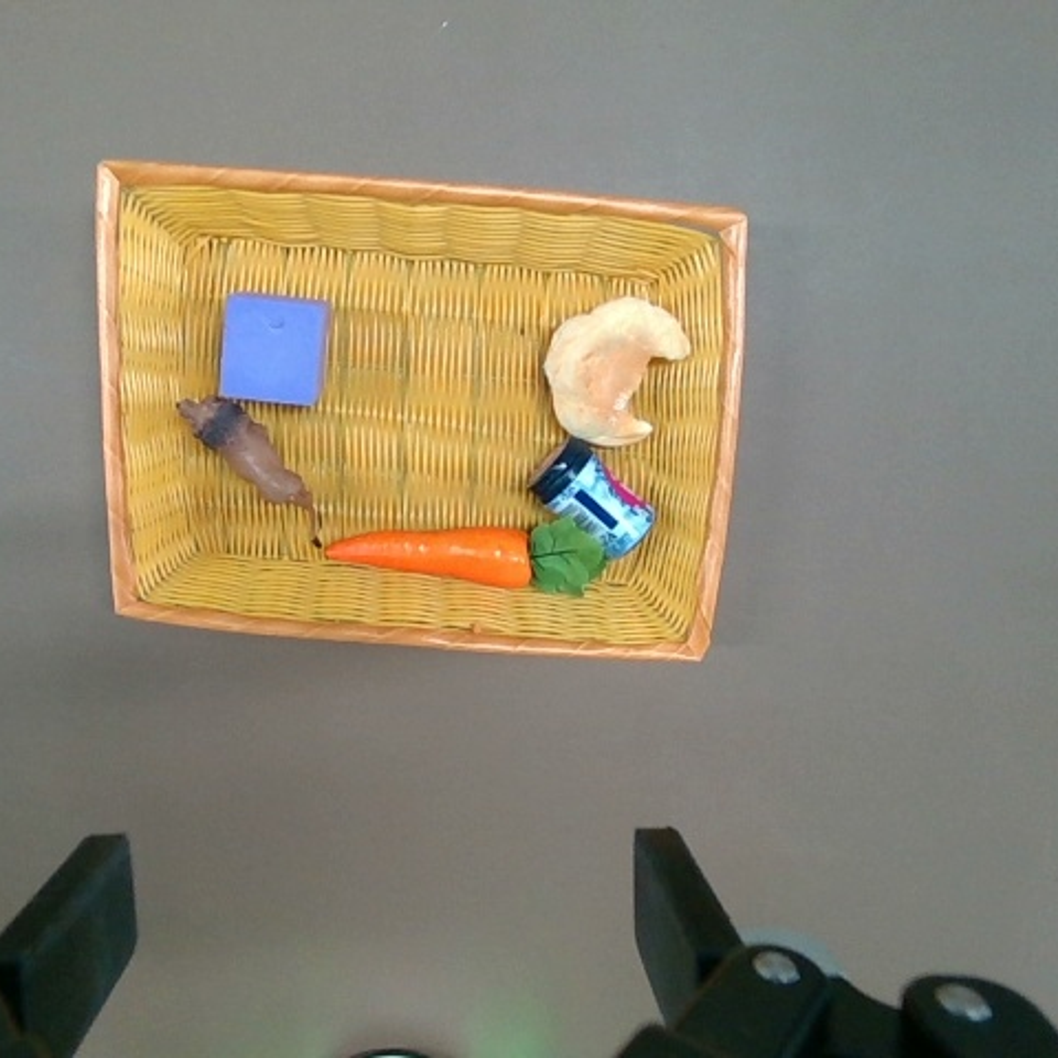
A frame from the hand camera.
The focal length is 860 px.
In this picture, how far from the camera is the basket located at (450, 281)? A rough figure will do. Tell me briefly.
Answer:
23in or so.
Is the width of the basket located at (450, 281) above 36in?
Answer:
No.
